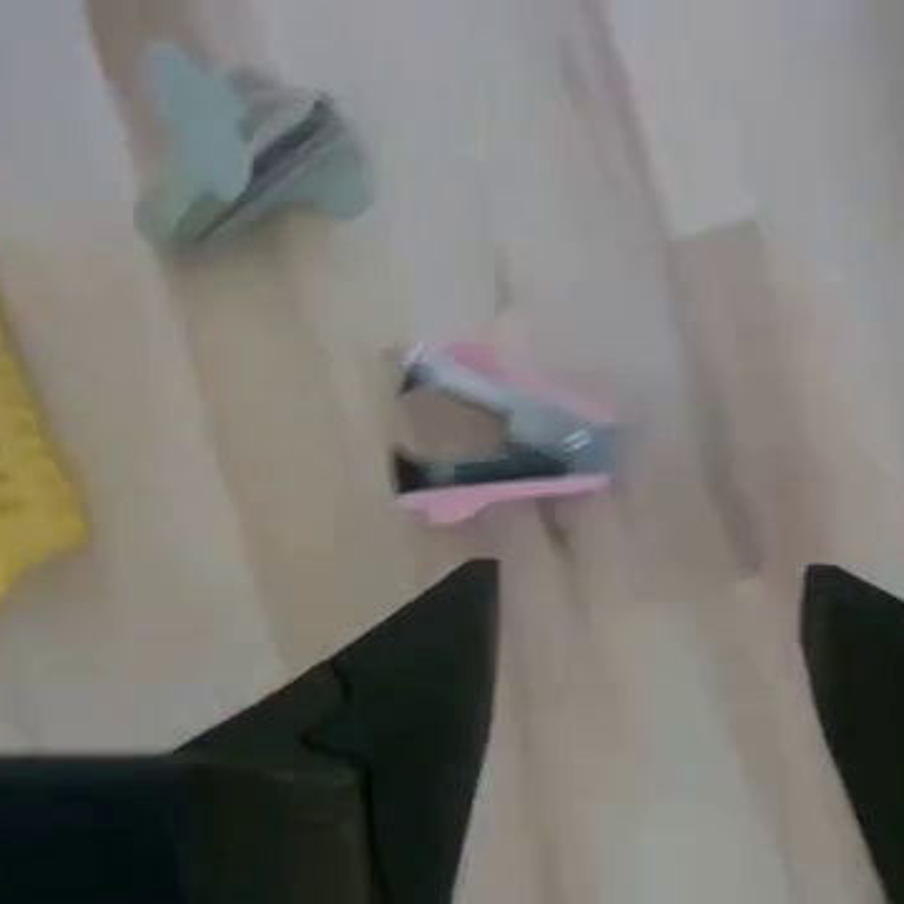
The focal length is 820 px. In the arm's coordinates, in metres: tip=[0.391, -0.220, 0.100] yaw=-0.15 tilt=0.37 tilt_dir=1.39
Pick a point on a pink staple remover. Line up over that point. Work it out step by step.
Pink staple remover: at (566, 445)
Where the gripper would land: (612, 530)
Gap right in the image ~ -0.012 m
Gap up in the image ~ 0.021 m
Image right, in the arm's axes = (cos(yaw), sin(yaw)) = (cos(-0.15), sin(-0.15)) = (0.989, -0.149)
Image up, in the arm's axes = (-sin(yaw), cos(yaw)) = (0.149, 0.989)
Move = gap right * image right + gap up * image up = -0.012 * (0.989, -0.149) + 0.021 * (0.149, 0.989) = (-0.009, 0.023) m
Target = tip + move = (0.391, -0.220) + (-0.009, 0.023) = (0.382, -0.197) m
Distance to move = sqrt((-0.009)**2 + 0.023**2) = 0.025 m
Already lined up (within 0.02 m)? 0.025 >= 0.02, so no
